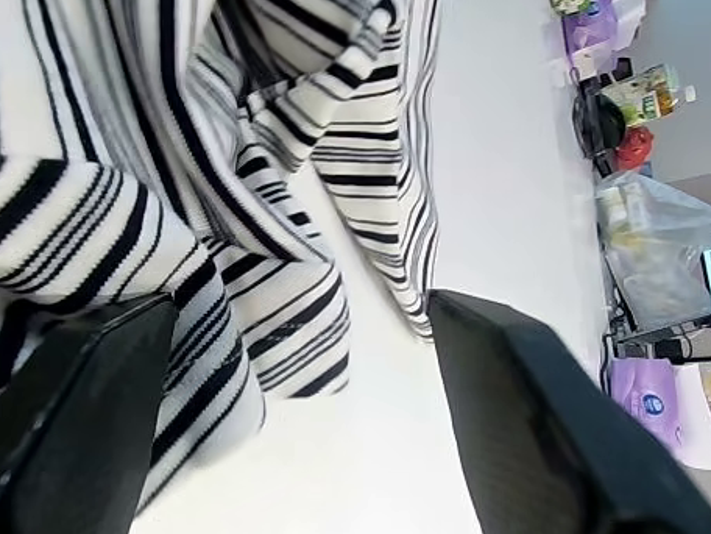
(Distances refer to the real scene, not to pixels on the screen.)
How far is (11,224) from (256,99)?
0.086 meters

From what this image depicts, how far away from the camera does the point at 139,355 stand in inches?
3.08

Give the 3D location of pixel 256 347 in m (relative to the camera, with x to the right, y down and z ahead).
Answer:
(-0.027, 0.022, 0.126)

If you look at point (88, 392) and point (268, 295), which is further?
point (268, 295)

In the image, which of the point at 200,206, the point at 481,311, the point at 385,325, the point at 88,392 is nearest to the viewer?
the point at 88,392

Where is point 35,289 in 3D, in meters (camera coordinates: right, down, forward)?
(-0.054, 0.004, 0.075)

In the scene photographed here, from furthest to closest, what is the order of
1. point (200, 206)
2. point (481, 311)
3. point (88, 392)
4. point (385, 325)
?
point (385, 325)
point (200, 206)
point (481, 311)
point (88, 392)

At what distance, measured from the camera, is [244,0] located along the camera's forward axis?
0.127 m

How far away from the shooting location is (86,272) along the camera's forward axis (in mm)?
79

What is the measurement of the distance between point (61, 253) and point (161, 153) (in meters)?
0.041

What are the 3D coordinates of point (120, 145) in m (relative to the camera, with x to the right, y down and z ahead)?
(-0.052, -0.027, 0.100)

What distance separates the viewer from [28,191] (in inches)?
2.72

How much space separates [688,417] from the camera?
1.949ft

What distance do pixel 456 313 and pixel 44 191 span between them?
0.073m

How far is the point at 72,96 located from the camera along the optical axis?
8.3cm

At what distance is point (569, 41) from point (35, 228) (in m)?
0.903

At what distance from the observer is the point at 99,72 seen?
0.315 feet

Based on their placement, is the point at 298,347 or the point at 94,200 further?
the point at 298,347

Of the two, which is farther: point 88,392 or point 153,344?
point 153,344

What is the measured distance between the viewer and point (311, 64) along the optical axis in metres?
0.132

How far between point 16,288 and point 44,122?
0.028 meters

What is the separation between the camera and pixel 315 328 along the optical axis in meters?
0.138
